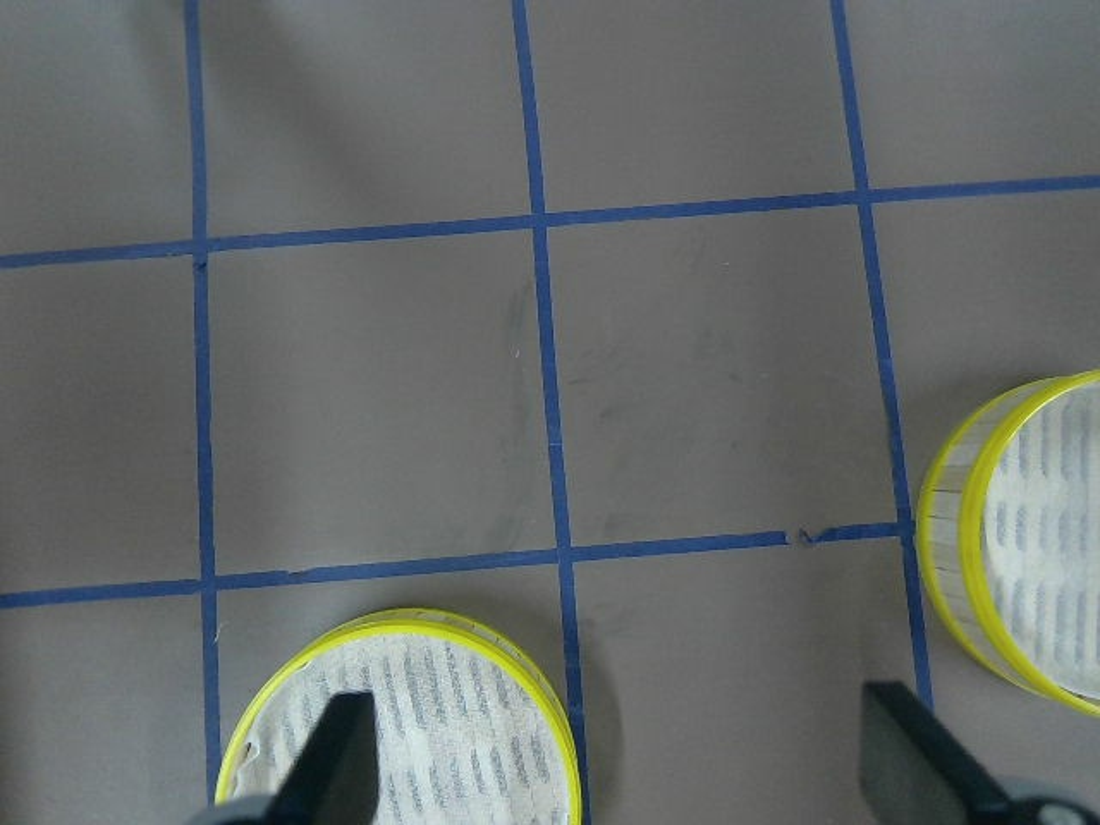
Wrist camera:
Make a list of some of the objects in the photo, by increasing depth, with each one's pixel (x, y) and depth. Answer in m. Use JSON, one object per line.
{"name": "yellow-rimmed white round container", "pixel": [470, 727], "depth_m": 0.507}
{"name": "yellow-rimmed white round container", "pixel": [1008, 537], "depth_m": 0.530}

